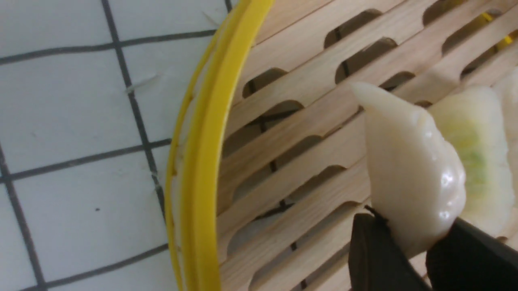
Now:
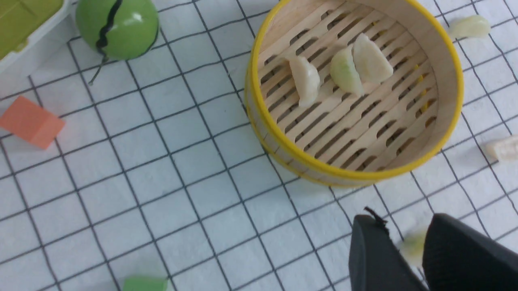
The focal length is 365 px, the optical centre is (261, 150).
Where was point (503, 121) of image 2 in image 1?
out of view
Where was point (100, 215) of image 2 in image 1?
out of view
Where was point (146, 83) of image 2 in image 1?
out of view
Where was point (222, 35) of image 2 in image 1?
out of view
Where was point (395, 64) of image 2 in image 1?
out of view
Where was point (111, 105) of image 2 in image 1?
out of view
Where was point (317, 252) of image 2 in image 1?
out of view
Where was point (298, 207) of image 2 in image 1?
out of view
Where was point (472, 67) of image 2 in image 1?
out of view
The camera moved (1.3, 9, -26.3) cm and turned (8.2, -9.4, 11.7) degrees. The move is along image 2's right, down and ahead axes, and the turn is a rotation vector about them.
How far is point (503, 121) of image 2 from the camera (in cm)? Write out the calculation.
In image 1: out of view, so can't triangulate
Estimated depth ≈ 46.4 cm
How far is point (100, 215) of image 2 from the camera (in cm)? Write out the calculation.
In image 1: out of view, so can't triangulate
Estimated depth ≈ 36.3 cm
